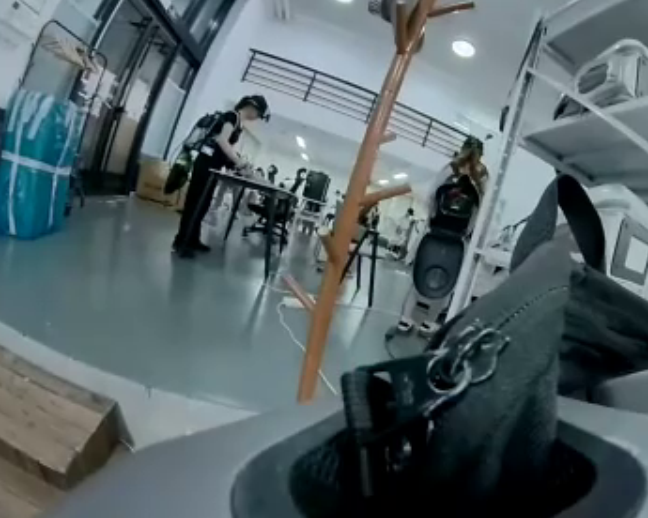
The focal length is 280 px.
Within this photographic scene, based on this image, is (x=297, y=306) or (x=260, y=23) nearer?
(x=297, y=306)

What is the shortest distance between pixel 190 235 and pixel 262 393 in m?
1.77

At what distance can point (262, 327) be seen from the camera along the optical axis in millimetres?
1555

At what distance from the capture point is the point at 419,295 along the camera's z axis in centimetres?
188.2

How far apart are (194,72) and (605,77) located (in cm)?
611.8

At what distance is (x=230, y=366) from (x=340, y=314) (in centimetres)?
98.7

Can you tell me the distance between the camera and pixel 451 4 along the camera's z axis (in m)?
0.38

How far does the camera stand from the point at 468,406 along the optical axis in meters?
0.06

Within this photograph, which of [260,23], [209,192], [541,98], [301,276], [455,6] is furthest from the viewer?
[260,23]

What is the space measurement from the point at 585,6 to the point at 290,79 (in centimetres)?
624.0

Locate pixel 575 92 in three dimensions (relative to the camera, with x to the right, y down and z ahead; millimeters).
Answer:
(605, -445, 462)

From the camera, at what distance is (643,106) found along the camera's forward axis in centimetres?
28.6

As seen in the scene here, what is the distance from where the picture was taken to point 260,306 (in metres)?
1.82

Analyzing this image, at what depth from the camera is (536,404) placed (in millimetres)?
57

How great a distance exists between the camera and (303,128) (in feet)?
19.50

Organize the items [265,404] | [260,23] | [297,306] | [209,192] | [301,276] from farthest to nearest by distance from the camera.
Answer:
1. [260,23]
2. [301,276]
3. [209,192]
4. [297,306]
5. [265,404]

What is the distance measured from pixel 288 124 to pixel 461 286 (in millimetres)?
6043

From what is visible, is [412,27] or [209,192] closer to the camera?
[412,27]

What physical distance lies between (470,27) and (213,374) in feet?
21.30

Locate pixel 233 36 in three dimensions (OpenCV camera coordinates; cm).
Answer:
(-203.0, -414.1, 484.1)

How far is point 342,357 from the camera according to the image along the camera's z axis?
4.587ft

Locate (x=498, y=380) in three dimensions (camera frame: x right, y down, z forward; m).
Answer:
(0.043, 0.033, 0.061)
